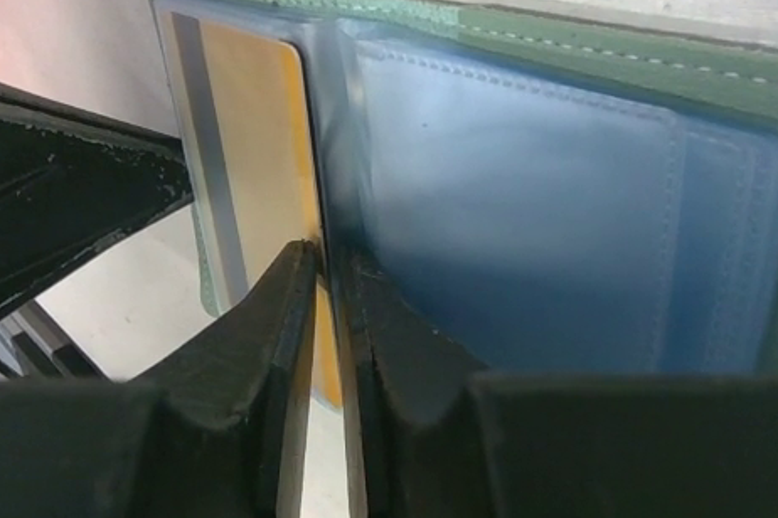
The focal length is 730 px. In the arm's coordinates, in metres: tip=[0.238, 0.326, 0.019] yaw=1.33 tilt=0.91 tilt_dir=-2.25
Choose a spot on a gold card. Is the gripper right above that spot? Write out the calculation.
Gold card: pixel (233, 69)
Going straight down, the gripper lands at: (329, 255)
Gap right in the image ~ -0.028 m
Gap up in the image ~ 0.032 m
Image right, in the arm's axes = (cos(yaw), sin(yaw)) = (cos(1.33), sin(1.33)) = (0.238, 0.971)
Image up, in the arm's axes = (-sin(yaw), cos(yaw)) = (-0.971, 0.238)
Move = gap right * image right + gap up * image up = -0.028 * (0.238, 0.971) + 0.032 * (-0.971, 0.238) = (-0.038, -0.020) m
Target = tip + move = (0.238, 0.326) + (-0.038, -0.020) = (0.200, 0.306) m
Length of the move = sqrt((-0.038)**2 + (-0.020)**2) = 0.043 m
Lined up (within 0.02 m)? 0.043 >= 0.02, so no
